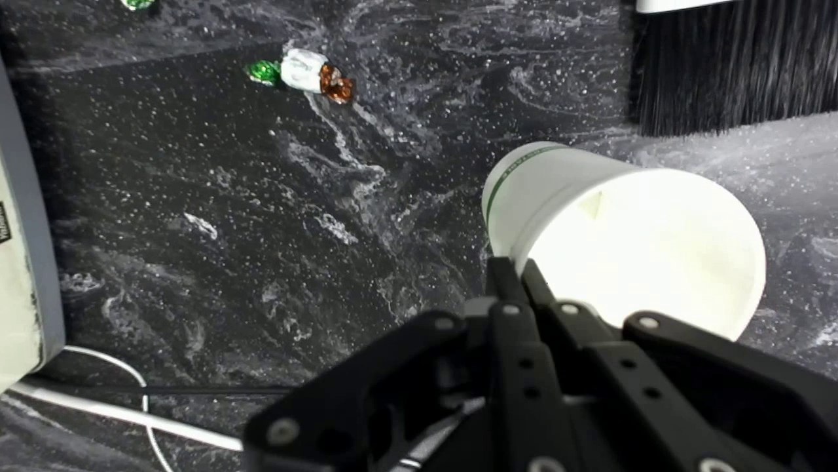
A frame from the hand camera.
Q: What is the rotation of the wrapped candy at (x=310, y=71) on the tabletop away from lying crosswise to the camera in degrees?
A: 13
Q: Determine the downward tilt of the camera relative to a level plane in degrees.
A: 65
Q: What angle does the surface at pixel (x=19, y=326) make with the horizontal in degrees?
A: 87
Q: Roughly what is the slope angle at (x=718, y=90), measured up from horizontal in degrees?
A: 3
